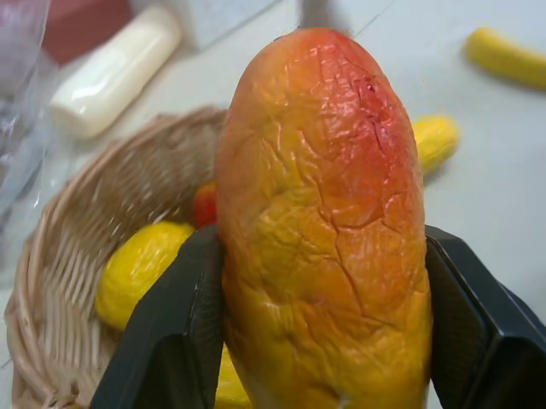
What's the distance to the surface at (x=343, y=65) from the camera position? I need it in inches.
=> 3.0 inches
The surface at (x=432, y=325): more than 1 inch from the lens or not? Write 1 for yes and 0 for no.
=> 1
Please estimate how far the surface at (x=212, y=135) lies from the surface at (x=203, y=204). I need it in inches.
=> 2.0 inches
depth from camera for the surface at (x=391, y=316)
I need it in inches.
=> 2.5 inches
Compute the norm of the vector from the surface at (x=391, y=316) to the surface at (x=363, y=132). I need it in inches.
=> 1.4 inches
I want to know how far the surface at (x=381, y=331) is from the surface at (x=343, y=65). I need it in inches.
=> 2.2 inches
